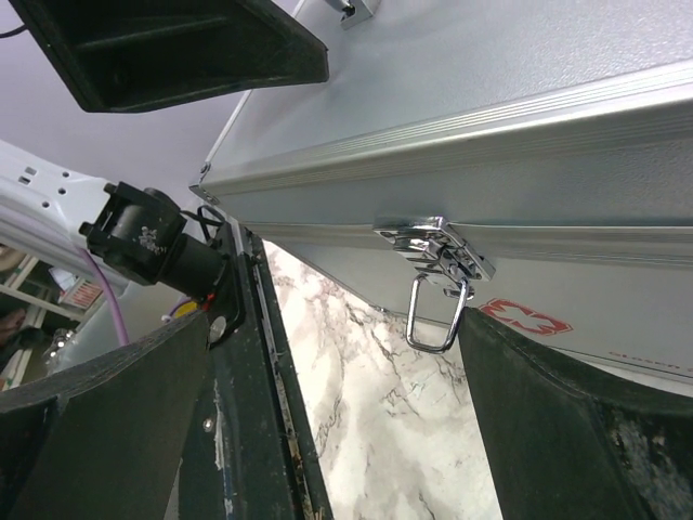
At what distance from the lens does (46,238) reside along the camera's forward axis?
26.20 inches

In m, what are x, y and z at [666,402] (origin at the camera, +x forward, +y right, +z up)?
(0.063, 0.048, -0.021)

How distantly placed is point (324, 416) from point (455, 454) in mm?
106

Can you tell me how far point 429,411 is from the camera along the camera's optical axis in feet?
0.807

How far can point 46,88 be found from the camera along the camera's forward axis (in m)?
0.583

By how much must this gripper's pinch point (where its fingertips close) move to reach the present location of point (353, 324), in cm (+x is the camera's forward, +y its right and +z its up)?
(17.4, 0.9, -2.7)

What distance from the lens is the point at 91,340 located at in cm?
75.5

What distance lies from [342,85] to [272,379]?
0.918 ft

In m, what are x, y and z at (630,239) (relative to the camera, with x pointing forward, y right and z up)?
(0.096, 0.064, 0.005)

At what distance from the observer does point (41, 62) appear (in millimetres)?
565

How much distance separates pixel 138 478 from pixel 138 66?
0.430ft

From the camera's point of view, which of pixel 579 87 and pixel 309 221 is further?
pixel 309 221

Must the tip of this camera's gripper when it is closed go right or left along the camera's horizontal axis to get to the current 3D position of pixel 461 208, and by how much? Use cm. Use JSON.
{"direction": "right", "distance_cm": 3.7}

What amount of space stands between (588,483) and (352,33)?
0.535ft

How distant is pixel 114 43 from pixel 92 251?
0.353 m

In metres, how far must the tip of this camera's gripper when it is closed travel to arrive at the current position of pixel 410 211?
0.046

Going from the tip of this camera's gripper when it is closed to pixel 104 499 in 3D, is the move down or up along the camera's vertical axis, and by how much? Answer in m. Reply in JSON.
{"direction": "down", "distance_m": 0.028}

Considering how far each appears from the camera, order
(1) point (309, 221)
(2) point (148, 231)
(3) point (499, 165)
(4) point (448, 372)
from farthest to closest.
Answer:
(2) point (148, 231) → (4) point (448, 372) → (1) point (309, 221) → (3) point (499, 165)

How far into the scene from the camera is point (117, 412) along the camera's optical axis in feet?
0.293

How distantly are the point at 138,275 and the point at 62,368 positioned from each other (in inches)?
19.92

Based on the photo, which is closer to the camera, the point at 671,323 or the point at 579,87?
the point at 579,87

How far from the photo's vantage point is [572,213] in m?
0.098

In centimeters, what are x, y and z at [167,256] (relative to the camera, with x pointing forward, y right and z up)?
(44.8, -19.3, 0.6)

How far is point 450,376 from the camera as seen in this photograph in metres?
0.247

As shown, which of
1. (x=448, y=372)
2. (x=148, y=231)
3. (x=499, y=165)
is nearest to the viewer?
(x=499, y=165)

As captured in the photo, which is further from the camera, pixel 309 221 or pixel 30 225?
pixel 30 225

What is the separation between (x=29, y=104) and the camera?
1.928 ft
